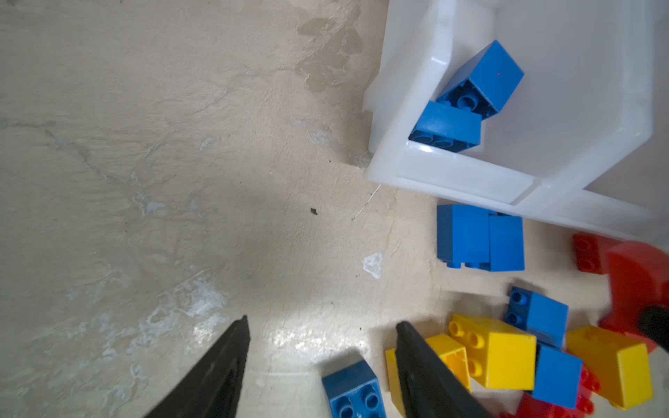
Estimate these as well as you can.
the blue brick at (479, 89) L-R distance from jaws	4.1 in to the right
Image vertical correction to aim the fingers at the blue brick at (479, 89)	up
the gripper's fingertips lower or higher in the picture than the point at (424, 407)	higher
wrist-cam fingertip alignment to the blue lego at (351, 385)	0.7 in to the right and 2.6 in down
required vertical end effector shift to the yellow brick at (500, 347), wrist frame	2.2 in down
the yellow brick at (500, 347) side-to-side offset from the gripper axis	4.5 in to the right
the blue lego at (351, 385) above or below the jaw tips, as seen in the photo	below
